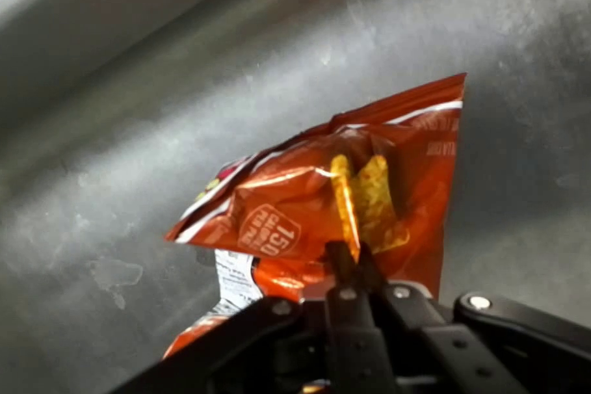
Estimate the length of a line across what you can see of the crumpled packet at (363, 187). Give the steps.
Real size: about 8.4 cm
Edge pixels: (204, 195), (451, 184)
Size in pixels = sqrt((451 - 204)^2 + (195 - 184)^2) = 247 px
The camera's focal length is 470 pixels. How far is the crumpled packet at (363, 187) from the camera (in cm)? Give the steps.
Distance from the camera = focal length * real size / size in pixels = 470 * 8.4 / 247 = 16.0 cm
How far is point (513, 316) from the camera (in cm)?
11.1
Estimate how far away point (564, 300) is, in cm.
26.1
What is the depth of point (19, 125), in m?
0.255
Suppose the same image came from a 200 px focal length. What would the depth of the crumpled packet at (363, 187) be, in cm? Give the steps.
Distance from the camera = focal length * real size / size in pixels = 200 * 8.4 / 247 = 6.8 cm
